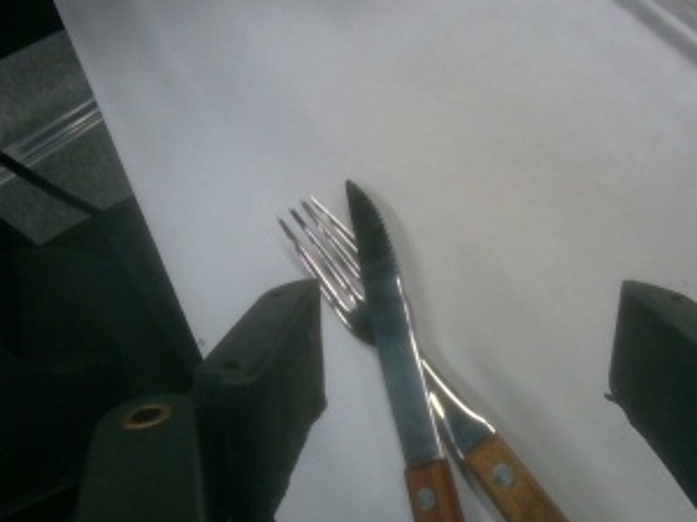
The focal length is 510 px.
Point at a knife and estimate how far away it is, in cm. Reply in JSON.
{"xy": [437, 516], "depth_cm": 14.4}
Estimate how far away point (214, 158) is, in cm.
22.3
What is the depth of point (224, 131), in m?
0.228
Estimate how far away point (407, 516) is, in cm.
15.7
